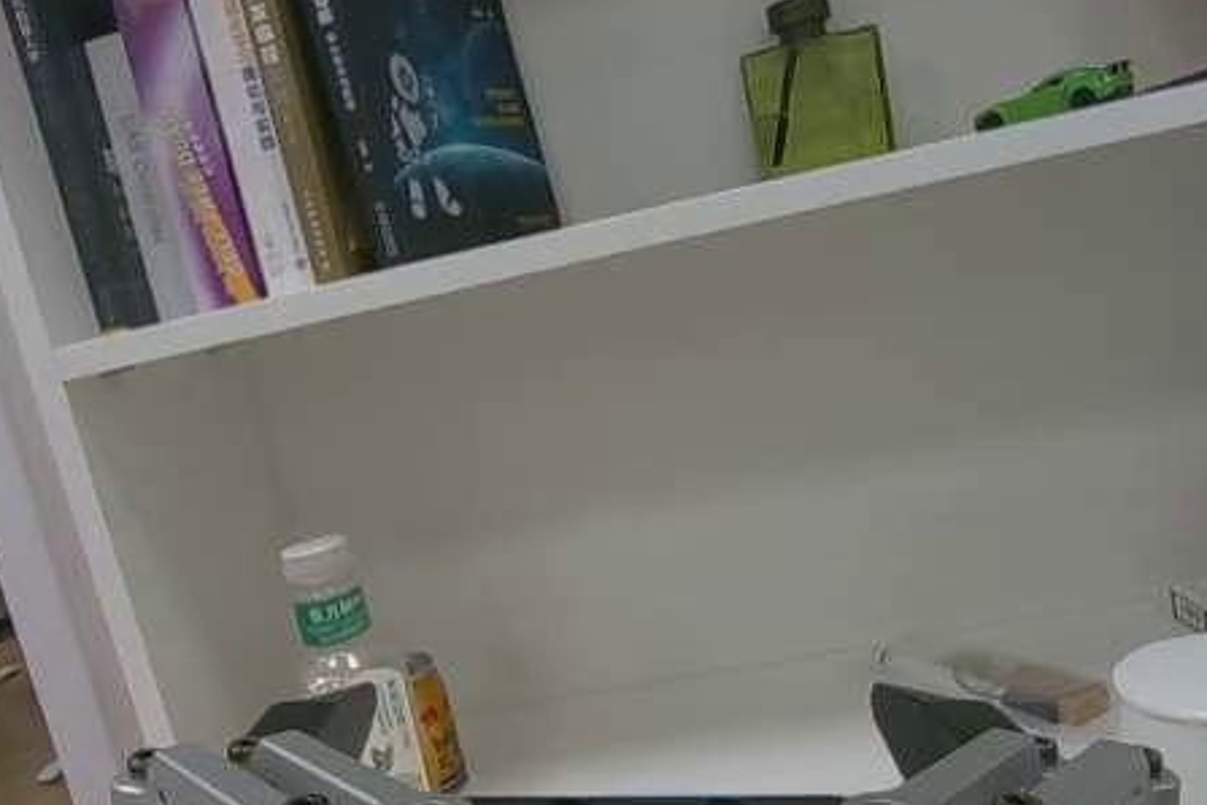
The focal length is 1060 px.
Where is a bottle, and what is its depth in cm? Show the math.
Pixel: (816, 87)
Edge pixels: (745, 91), (881, 68)
Apparent size = sqrt((881 - 745)**2 + (91 - 68)**2) = 138 px
Real size ~ 8.6 cm
Distance from the camera = focal length * real size / apparent size = 1060 * 8.6 / 138 = 66.1 cm
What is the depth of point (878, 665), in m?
0.75
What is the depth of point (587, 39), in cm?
71.7
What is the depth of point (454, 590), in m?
0.81
